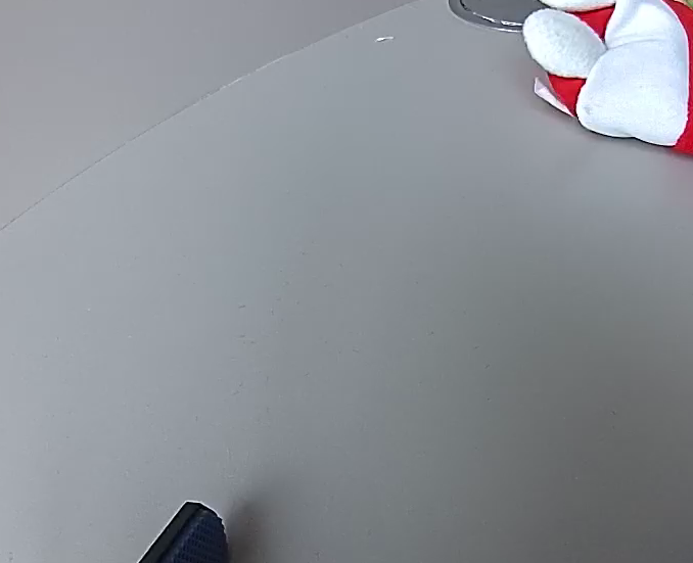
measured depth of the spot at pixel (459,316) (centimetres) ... 15.5
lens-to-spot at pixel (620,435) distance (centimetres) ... 12.5
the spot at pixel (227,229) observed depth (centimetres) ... 19.3
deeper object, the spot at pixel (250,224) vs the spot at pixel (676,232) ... spot at pixel (250,224)
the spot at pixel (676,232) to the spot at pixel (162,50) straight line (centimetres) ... 19.0
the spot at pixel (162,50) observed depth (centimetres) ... 22.3
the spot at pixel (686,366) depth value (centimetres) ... 13.2
